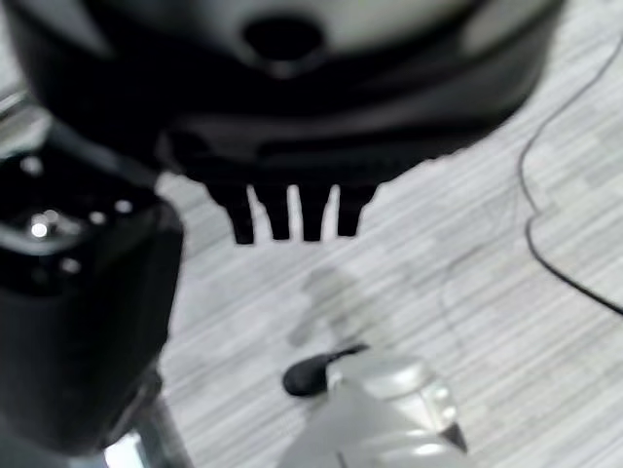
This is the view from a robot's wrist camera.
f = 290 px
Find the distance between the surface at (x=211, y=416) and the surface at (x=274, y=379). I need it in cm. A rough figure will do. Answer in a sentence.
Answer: The straight-line distance between the surface at (x=211, y=416) and the surface at (x=274, y=379) is 15cm.
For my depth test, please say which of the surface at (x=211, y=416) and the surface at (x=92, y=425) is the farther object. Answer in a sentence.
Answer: Comparing the surface at (x=211, y=416) with the surface at (x=92, y=425), the object at greater depth is the surface at (x=211, y=416).
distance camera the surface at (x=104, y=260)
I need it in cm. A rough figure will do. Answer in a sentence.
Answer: The surface at (x=104, y=260) lies at roughly 6cm from the camera.
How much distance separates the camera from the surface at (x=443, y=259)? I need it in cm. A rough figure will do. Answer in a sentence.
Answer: Relative to the camera, the surface at (x=443, y=259) sits at a depth of 62cm.
